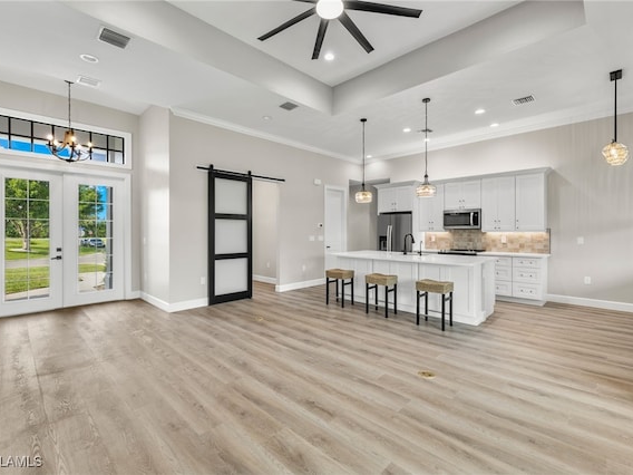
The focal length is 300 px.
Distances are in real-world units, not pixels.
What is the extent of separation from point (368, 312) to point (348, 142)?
12.7 feet

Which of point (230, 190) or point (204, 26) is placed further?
point (230, 190)

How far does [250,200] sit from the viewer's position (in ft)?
19.5

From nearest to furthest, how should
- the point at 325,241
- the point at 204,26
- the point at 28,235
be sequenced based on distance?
the point at 204,26 < the point at 28,235 < the point at 325,241

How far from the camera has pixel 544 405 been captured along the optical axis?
7.43 feet

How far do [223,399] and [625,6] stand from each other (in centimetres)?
469

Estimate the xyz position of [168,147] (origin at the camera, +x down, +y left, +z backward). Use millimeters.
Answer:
(-1448, 2376, -4956)

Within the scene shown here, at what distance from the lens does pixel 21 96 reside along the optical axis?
4.77m

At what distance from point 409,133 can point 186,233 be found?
4.68 metres

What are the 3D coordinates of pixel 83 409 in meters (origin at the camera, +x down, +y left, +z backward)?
(1.28, 1.74, -2.30)

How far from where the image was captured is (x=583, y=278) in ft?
17.1

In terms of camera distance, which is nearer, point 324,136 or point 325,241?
point 324,136

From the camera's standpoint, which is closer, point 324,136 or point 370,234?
point 324,136

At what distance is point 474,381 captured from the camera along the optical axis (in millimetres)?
2625

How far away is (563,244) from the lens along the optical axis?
540cm

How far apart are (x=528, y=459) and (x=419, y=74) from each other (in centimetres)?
408

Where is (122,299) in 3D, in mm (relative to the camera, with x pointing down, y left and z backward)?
(1164, 3656, -5806)

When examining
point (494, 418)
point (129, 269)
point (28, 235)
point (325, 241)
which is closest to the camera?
point (494, 418)

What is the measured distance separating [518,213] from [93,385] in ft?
22.1

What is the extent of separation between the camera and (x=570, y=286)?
211 inches

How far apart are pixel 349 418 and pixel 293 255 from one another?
4807 mm

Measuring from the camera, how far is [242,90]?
14.0 feet

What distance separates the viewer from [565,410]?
2196mm
